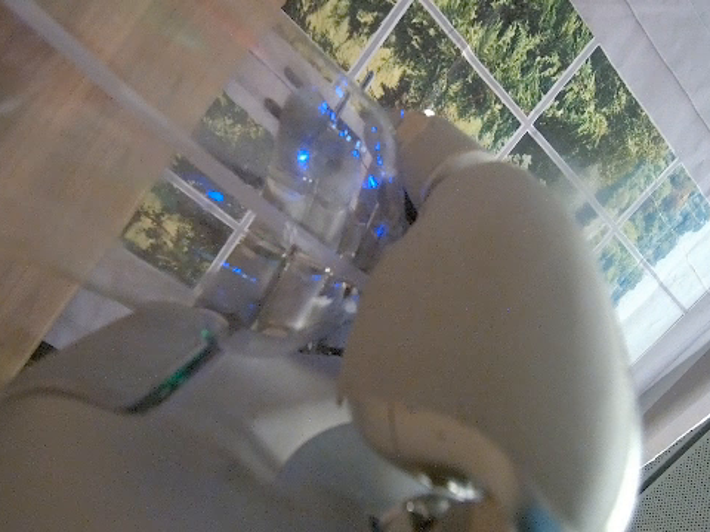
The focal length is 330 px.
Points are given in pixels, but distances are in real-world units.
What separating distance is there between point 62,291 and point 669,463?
61.73 inches

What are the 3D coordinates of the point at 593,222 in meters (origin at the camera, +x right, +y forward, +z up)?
(0.338, 0.437, 0.057)

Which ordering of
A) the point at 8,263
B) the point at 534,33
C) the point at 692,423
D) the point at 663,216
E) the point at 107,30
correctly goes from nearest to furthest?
the point at 107,30, the point at 8,263, the point at 534,33, the point at 663,216, the point at 692,423

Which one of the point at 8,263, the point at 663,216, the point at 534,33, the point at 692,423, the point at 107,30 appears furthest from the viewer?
the point at 692,423

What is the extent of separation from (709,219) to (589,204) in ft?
0.633

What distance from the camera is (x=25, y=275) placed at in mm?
316

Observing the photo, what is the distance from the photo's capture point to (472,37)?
1.254 ft

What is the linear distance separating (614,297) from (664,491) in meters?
0.976

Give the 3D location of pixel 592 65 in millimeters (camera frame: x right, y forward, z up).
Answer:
(294, 388, 228)

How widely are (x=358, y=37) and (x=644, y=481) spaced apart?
145.0cm

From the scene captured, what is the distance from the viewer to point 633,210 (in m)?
0.433

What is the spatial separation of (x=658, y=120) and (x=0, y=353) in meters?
0.813

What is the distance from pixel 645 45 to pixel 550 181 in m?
0.179

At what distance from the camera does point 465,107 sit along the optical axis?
402 mm

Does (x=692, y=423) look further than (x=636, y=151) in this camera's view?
Yes

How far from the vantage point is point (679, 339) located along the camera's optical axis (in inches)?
19.13

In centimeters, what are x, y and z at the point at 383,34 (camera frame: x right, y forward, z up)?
(3.5, 38.2, 24.1)

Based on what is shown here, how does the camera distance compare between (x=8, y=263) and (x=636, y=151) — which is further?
(x=636, y=151)

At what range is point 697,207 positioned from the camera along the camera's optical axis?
431mm

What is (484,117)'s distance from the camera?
0.404 metres

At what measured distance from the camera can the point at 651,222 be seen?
1.436 feet

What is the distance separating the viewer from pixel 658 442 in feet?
1.693

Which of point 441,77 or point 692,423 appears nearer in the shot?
point 441,77
